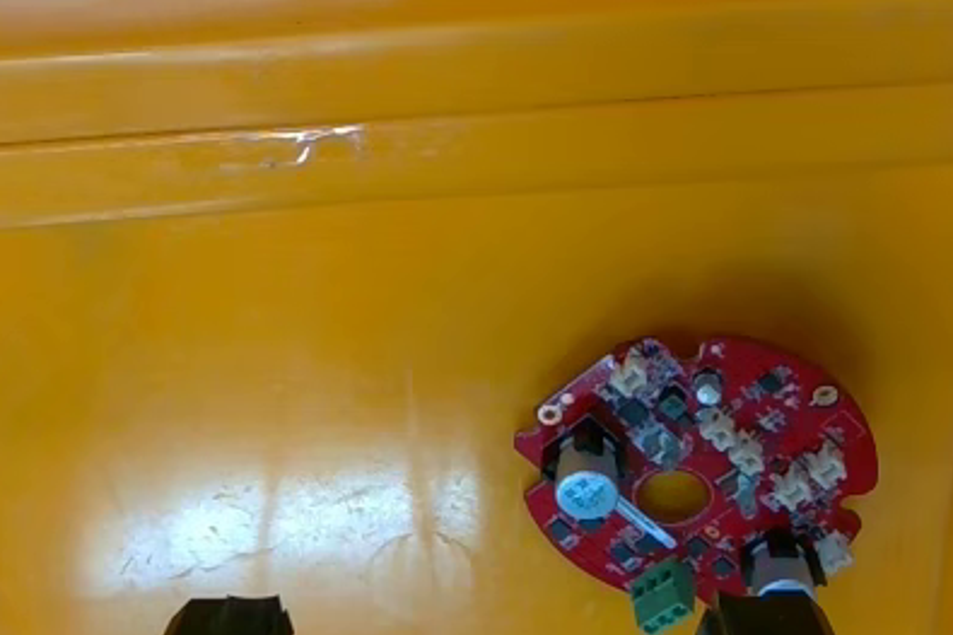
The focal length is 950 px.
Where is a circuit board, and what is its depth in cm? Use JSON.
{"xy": [758, 438], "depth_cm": 24.1}
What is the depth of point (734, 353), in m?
0.233
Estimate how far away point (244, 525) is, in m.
0.260
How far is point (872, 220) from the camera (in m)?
0.235
